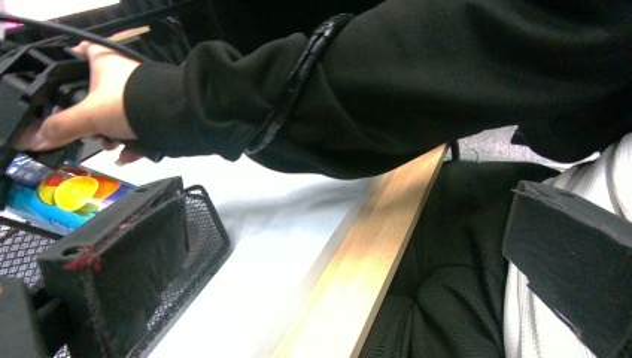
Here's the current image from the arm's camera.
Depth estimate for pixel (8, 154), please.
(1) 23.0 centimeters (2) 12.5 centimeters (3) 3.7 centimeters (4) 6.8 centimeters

1

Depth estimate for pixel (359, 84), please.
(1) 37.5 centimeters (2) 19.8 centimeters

2

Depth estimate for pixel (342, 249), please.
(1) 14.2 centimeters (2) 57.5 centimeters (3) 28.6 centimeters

3

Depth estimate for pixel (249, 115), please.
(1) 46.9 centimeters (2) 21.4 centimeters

2

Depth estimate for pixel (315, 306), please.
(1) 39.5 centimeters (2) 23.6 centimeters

2

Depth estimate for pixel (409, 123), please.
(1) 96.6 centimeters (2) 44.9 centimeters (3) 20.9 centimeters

3

